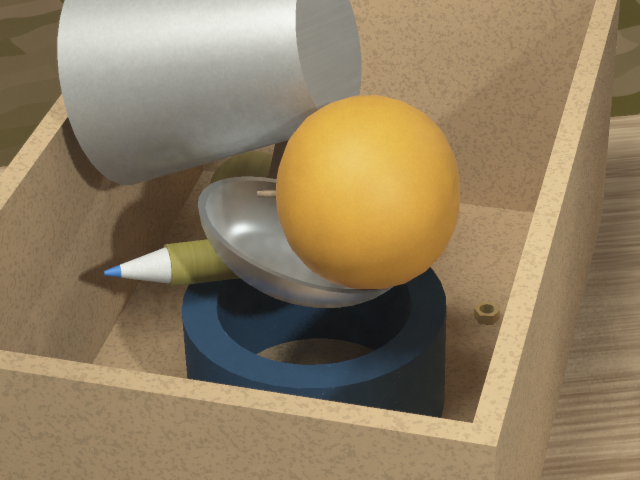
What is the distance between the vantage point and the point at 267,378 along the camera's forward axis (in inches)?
25.73

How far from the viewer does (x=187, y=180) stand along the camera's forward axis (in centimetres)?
83.4

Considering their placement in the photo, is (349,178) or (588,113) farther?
(588,113)

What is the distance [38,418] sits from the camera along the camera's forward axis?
56.1cm

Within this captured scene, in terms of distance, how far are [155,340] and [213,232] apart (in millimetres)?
126

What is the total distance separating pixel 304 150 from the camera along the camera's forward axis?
61.2cm

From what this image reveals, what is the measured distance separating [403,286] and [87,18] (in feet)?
0.533

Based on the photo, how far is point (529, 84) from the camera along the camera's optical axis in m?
0.783

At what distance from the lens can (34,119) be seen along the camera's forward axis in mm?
2660

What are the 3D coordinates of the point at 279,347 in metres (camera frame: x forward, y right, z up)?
(0.745, -0.017, -0.045)

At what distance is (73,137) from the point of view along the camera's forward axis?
0.684m

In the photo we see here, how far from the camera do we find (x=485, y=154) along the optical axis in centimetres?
81.0

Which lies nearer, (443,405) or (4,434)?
(4,434)

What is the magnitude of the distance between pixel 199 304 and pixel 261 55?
0.362 feet

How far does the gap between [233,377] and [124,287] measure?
124mm

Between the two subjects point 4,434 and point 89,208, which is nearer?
point 4,434

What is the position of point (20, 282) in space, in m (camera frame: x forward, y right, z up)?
(0.651, -0.110, -0.016)
